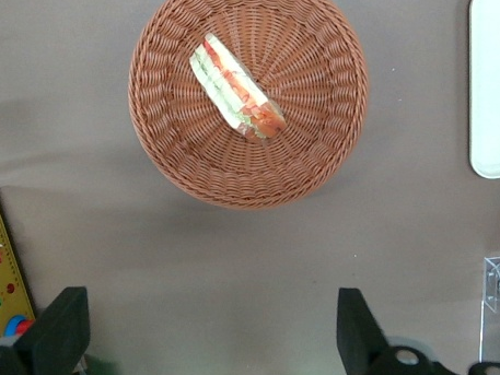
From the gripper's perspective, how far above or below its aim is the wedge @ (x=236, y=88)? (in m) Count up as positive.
+0.078
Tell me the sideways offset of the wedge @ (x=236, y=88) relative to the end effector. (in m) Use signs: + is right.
+0.002
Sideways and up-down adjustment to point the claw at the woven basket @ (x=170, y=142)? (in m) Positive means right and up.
-0.088, +0.007
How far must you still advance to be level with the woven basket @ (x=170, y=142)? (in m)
0.401
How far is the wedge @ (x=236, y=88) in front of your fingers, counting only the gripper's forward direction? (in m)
0.315
